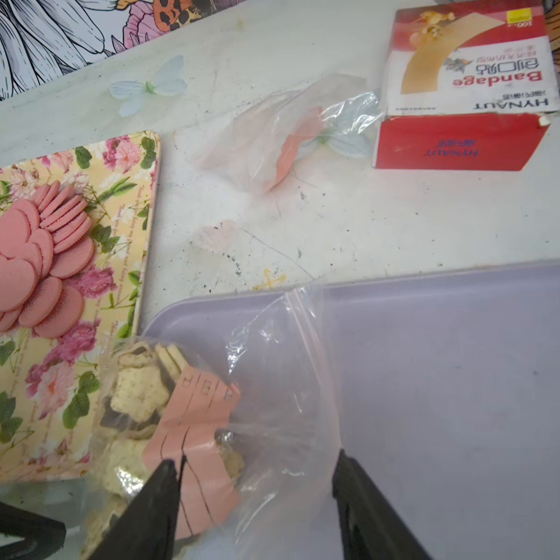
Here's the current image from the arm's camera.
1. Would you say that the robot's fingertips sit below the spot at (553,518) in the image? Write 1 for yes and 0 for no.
0.
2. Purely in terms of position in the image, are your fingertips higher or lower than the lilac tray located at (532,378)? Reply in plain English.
In the image, the fingertips appear lower than the lilac tray located at (532,378).
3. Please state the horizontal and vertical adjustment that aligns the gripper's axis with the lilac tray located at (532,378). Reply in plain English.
The in-plane displacement from the gripper axis to the lilac tray located at (532,378) amounts to 150 mm right and 28 mm down.
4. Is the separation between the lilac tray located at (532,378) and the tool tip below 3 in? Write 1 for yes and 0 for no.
0
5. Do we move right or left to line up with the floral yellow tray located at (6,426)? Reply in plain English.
The floral yellow tray located at (6,426) is positioned to the gripper's left.
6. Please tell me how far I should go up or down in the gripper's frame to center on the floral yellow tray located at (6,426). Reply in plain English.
The TCP, moving up or down in the gripper's own frame to center on the floral yellow tray located at (6,426), needs to go 93 mm down.
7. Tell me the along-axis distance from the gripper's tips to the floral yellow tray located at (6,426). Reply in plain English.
Along the gripper's pointing direction, the floral yellow tray located at (6,426) lies ahead of the fingertips by 98 mm.
